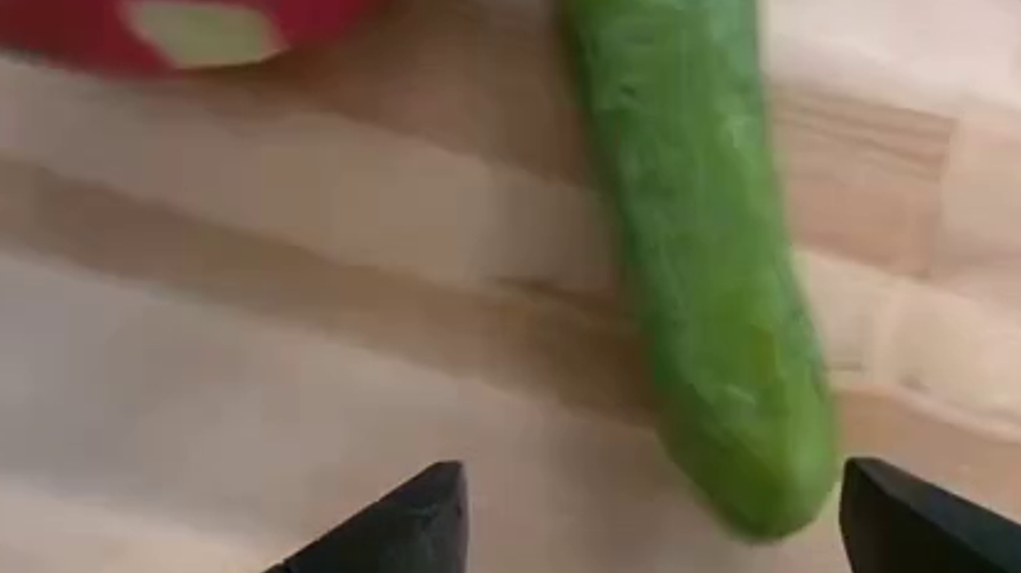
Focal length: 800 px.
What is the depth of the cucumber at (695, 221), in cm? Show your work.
True size ≈ 3.0 cm
Opposite edges: (617, 234), (780, 207)
Size in pixels = sqrt((780 - 617)^2 + (234 - 207)^2) = 165 px
Depth = focal length * true size / size in pixels = 800 * 3.0 / 165 = 14.5 cm
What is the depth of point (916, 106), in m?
0.174
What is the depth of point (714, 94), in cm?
14.0
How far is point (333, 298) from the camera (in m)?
0.161
